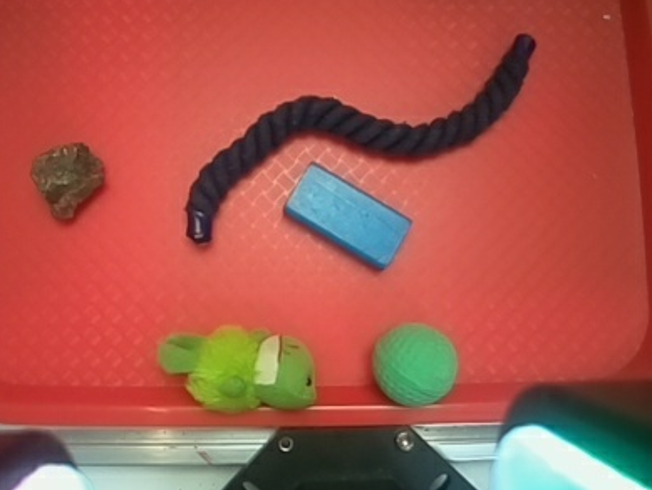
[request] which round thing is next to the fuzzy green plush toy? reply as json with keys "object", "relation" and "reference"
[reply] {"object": "green ball", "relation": "next to", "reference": "fuzzy green plush toy"}
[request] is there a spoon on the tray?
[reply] no, there's no spoon on the tray.
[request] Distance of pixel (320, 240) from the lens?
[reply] The depth is 29.0 cm.
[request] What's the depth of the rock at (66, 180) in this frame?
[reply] About 26.3 cm.
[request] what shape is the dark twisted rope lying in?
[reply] a wavy s-like curve
